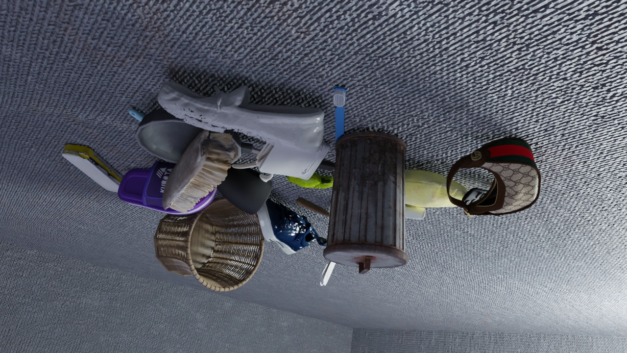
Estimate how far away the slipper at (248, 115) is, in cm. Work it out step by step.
Edge pixels: (158, 93), (324, 129)
Real size across the line of sight ≈ 24.9 cm
Apparent size = sqrt((324 - 158)^2 + (129 - 93)^2) = 170 px
Focal length ≈ 450 px
Distance = focal length * real size / apparent size = 450 * 24.9 / 170 = 65.9 cm
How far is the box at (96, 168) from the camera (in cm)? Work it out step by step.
Edge pixels: (66, 144), (119, 185)
Real size across the line of sight ≈ 15.6 cm
Apparent size = sqrt((119 - 66)^2 + (185 - 144)^2) = 67 px
Distance = focal length * real size / apparent size = 450 * 15.6 / 67 = 104.8 cm
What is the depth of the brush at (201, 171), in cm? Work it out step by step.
Edge pixels: (226, 133), (174, 210)
Real size across the line of sight ≈ 16.0 cm
Apparent size = sqrt((226 - 174)^2 + (210 - 133)^2) = 93 px
Distance = focal length * real size / apparent size = 450 * 16.0 / 93 = 77.4 cm
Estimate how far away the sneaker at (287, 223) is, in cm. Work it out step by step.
Edge pixels: (263, 204), (324, 245)
Real size across the line of sight ≈ 18.4 cm
Apparent size = sqrt((324 - 263)^2 + (245 - 204)^2) = 73 px
Distance = focal length * real size / apparent size = 450 * 18.4 / 73 = 113.4 cm
